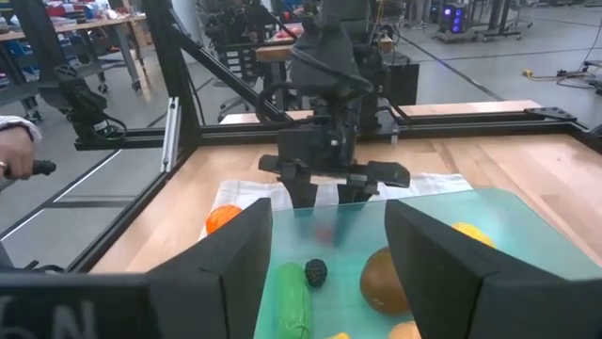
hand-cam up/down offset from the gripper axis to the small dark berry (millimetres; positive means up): -146
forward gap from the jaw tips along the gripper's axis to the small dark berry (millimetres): 153
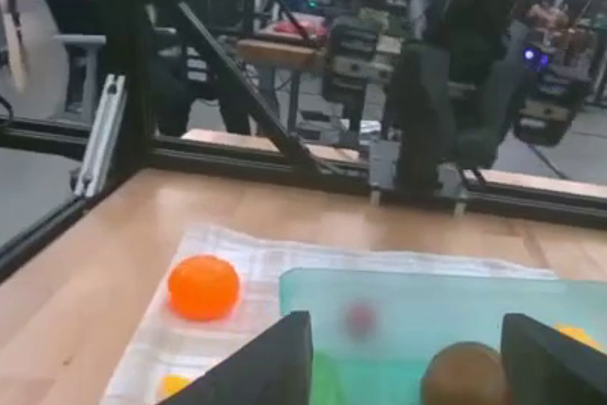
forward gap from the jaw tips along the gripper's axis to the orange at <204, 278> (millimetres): 236
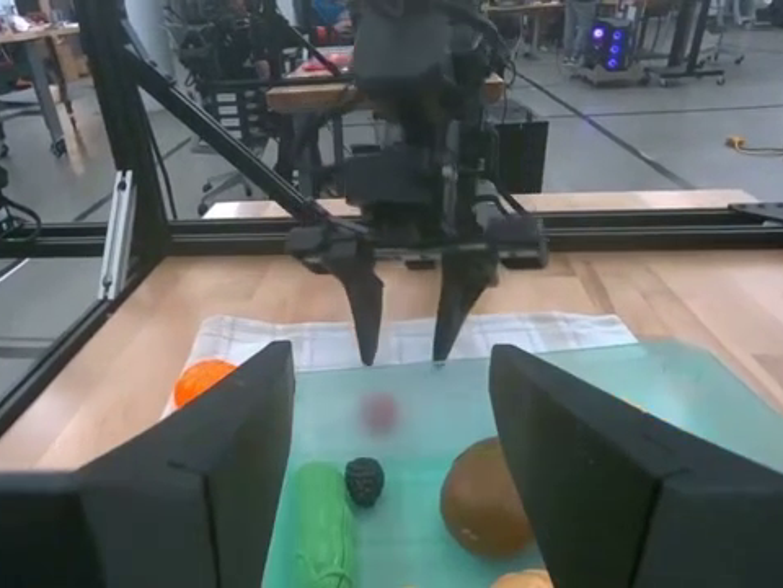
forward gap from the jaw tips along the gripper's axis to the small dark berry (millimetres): 153
